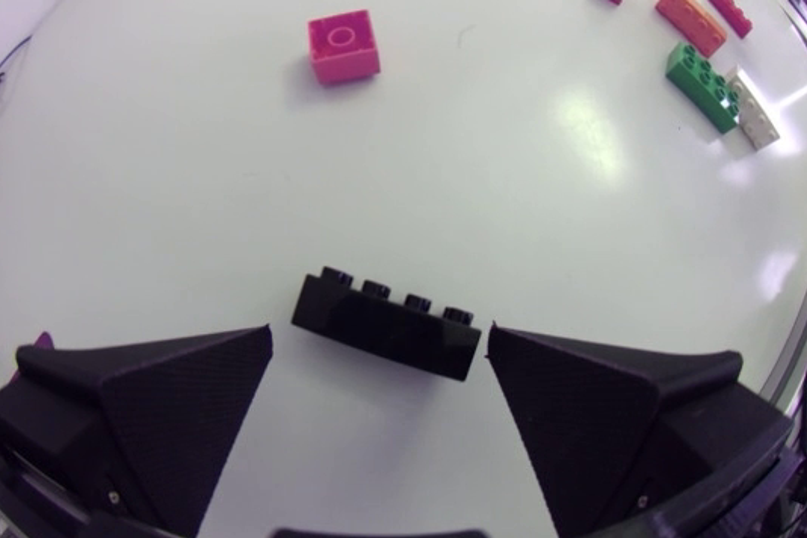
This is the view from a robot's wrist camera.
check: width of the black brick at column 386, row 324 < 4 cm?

Yes.

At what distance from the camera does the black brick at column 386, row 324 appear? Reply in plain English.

In this image, the depth of the black brick at column 386, row 324 is roughly 111 mm.

